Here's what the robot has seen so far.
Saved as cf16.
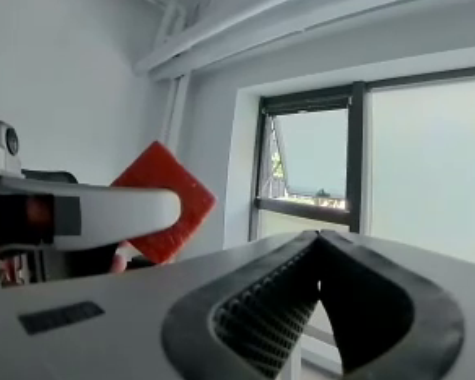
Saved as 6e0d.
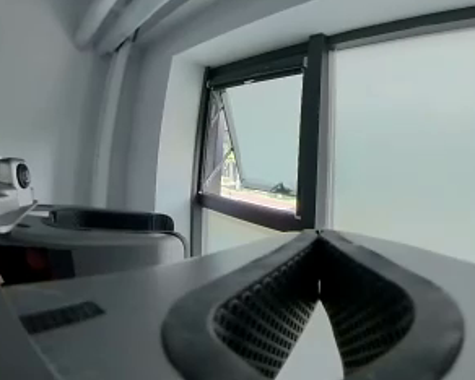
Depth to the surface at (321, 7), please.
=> 0.68 m
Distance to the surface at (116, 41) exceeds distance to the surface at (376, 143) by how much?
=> 0.77 m
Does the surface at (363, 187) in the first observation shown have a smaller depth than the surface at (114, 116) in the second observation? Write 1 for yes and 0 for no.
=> 1
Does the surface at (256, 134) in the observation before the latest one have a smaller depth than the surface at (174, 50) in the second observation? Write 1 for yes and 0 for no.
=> 0
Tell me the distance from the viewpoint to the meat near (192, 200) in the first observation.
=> 0.18 m
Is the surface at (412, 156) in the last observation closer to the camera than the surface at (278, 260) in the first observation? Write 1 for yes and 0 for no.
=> 0
